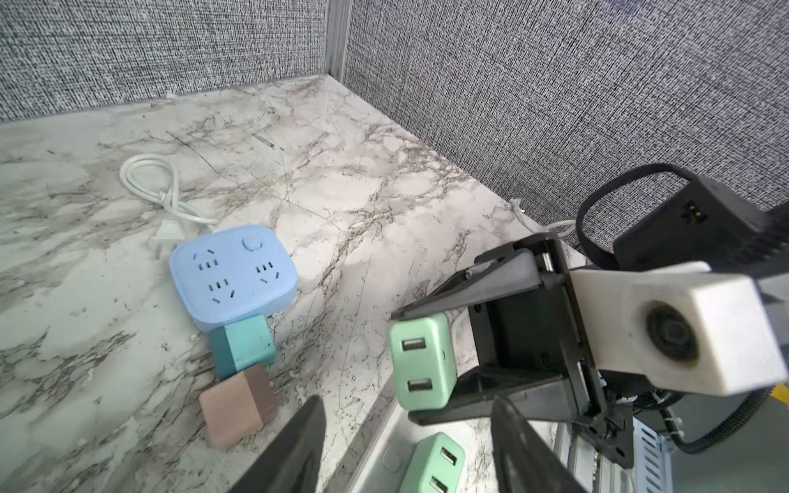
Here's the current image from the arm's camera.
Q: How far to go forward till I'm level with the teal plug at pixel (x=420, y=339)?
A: ~4.3 centimeters
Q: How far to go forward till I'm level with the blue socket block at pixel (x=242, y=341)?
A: ~12.3 centimeters
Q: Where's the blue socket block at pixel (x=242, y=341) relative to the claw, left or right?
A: left
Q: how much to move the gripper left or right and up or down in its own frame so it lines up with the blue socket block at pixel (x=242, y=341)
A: left: 14.1 centimeters and down: 8.5 centimeters
